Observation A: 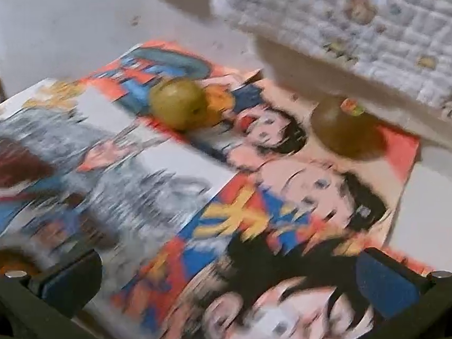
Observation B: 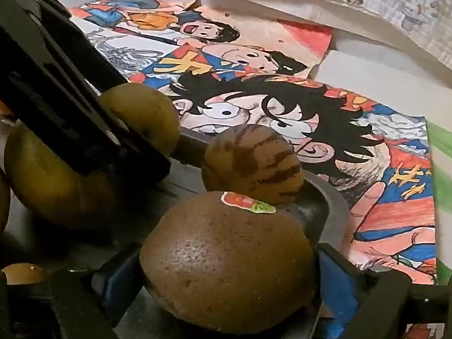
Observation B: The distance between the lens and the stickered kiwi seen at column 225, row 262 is 11 cm.
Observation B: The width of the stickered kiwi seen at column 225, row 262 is 6 cm.
